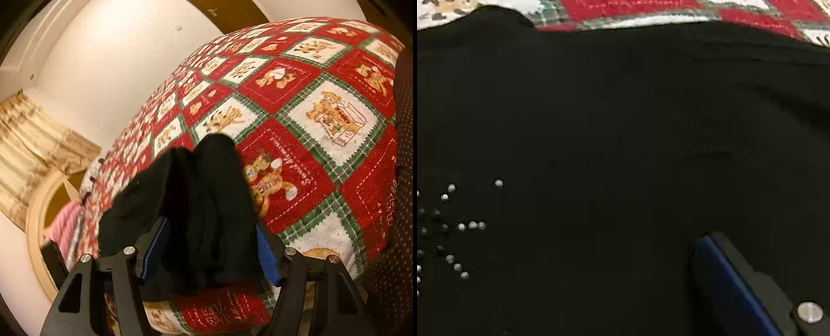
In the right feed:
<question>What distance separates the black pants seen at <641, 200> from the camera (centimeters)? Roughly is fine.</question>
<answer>about 11 centimeters</answer>
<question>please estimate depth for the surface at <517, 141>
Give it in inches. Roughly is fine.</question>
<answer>about 4 inches</answer>
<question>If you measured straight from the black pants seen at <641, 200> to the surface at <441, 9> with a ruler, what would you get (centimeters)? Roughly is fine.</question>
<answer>about 15 centimeters</answer>
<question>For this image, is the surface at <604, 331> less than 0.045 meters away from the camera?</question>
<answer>no</answer>
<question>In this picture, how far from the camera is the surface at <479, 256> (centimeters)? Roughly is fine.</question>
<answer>about 9 centimeters</answer>
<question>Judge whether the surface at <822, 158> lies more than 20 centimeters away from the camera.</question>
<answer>no</answer>
